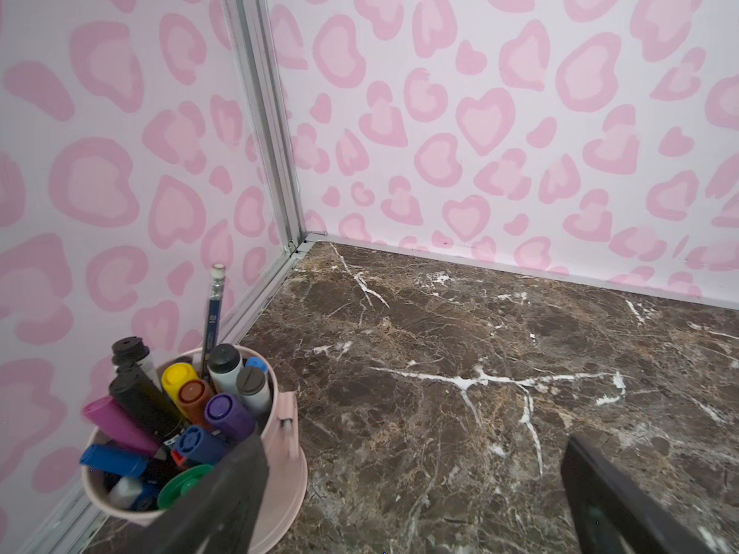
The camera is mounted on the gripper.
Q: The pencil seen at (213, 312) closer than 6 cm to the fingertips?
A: no
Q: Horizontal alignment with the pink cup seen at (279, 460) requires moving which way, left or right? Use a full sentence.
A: To bring the tool in line with the pink cup seen at (279, 460), nudge it left.
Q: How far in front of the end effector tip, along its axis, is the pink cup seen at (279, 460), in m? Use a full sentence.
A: The axial distance from the jaws to the pink cup seen at (279, 460) is 0.07 m.
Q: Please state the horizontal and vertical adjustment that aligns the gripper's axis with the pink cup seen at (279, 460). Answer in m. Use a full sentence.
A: It's 0.08 m to the left and 0.10 m down in the gripper's frame.
